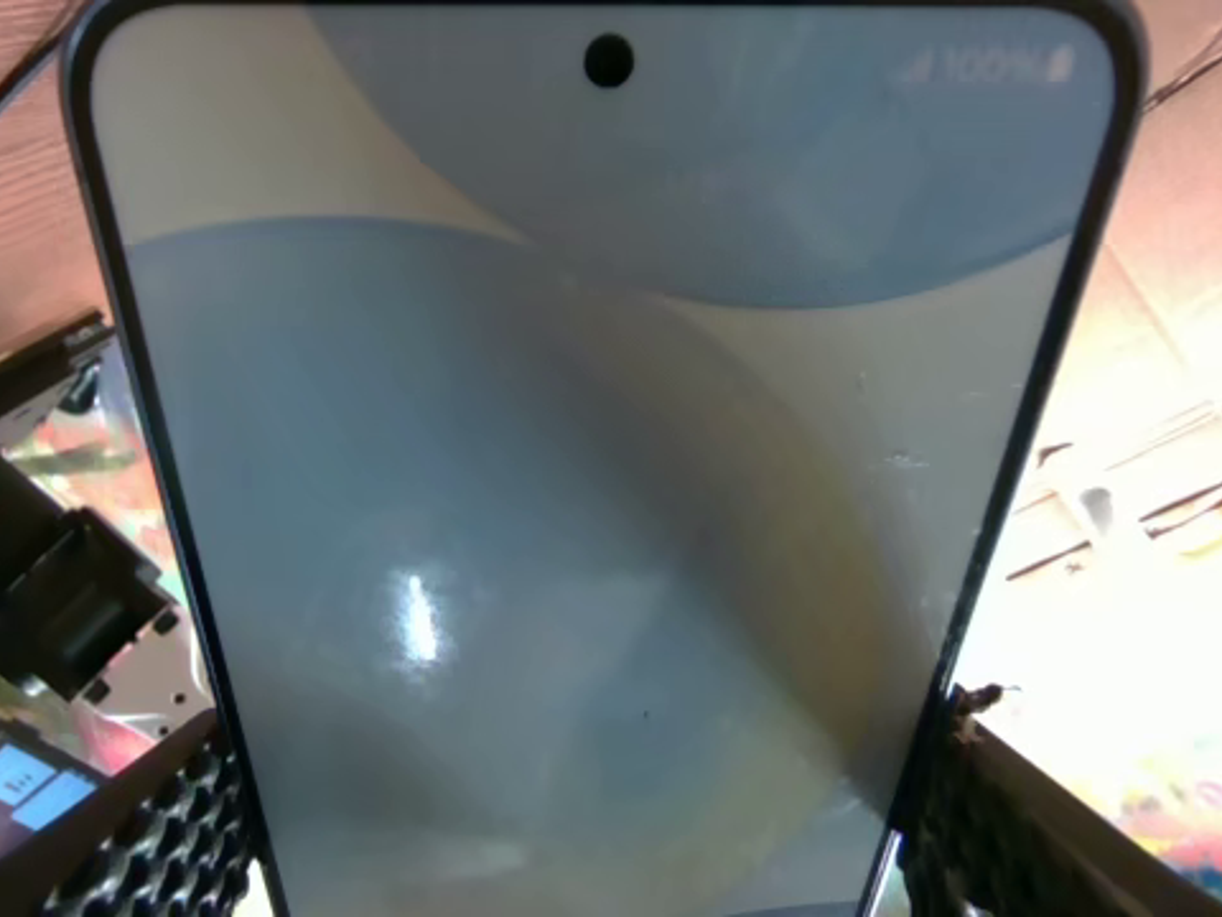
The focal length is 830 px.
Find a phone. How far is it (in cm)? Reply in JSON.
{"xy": [596, 278], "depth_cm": 6.5}
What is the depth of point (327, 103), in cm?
5.9
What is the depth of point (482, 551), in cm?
7.6
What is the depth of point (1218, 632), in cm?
94.2
